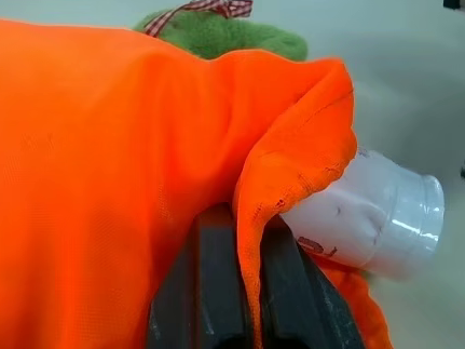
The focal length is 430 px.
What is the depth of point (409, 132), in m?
0.176
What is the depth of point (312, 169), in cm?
8.2
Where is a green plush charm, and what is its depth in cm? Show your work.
Location: (206, 27)
Edge pixels: (136, 25), (283, 29)
Span in pixels = sqrt((283 - 136)^2 + (29 - 25)^2) = 147 px
Real span: about 6.6 cm
Depth = focal length * real span / span in pixels = 430 * 6.6 / 147 = 19.3 cm
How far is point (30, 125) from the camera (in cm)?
9.4
